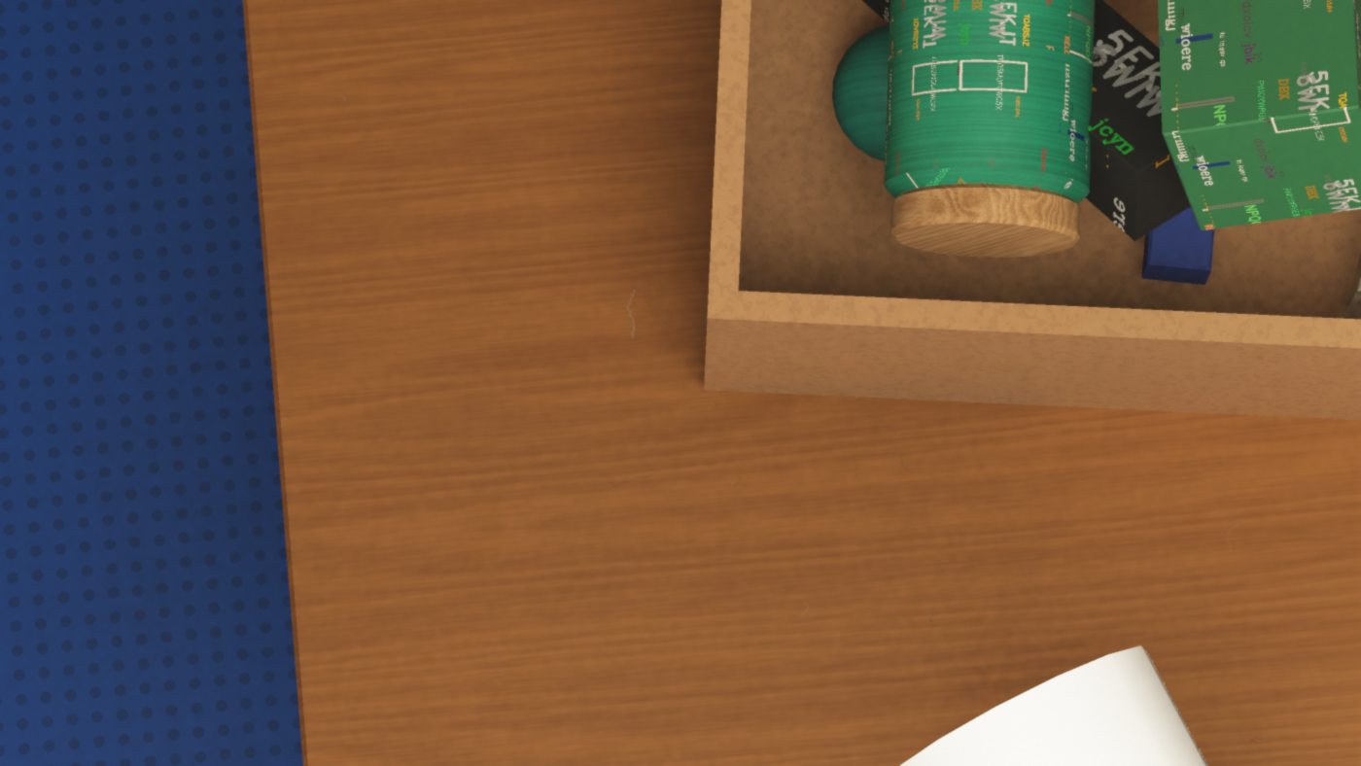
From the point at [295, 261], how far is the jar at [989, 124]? About 0.31 metres
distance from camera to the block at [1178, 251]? About 2.07 metres
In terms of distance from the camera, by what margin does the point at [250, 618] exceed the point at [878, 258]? About 0.63 metres
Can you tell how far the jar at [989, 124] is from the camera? About 1.95 metres
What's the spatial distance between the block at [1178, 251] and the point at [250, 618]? About 0.80 metres
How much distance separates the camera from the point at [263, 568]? About 2.73 metres
